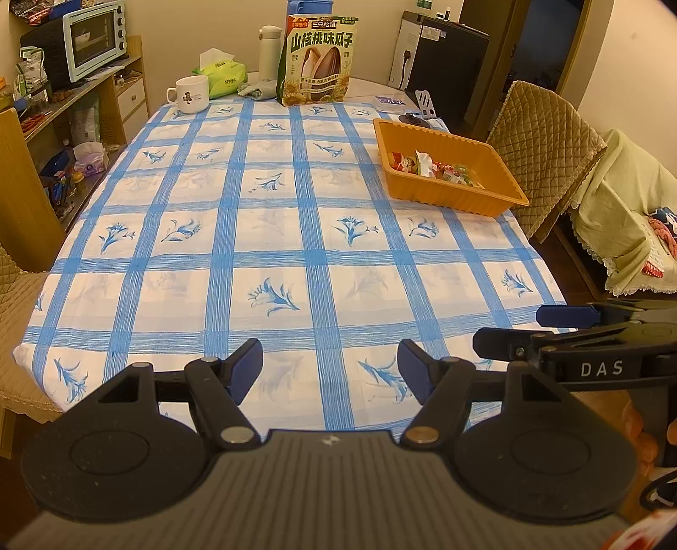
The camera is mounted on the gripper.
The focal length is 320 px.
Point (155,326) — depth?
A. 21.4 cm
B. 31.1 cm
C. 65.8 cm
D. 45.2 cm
B
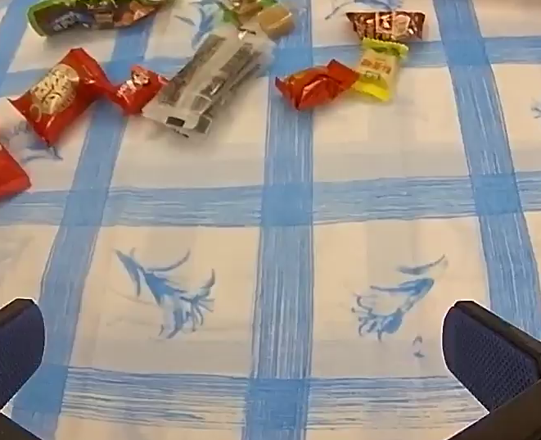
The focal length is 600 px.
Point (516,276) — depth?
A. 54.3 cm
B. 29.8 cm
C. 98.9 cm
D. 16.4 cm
B
